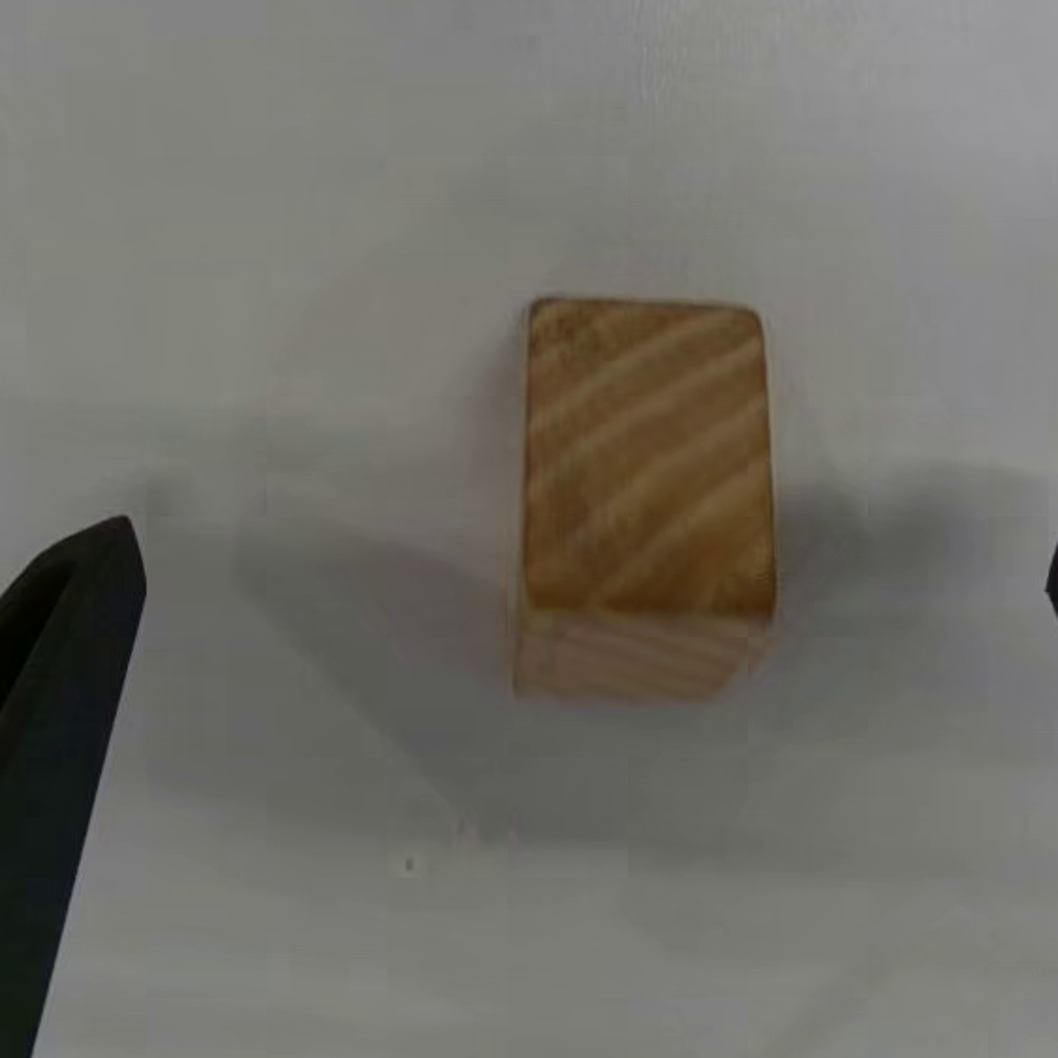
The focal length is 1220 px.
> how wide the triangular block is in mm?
25
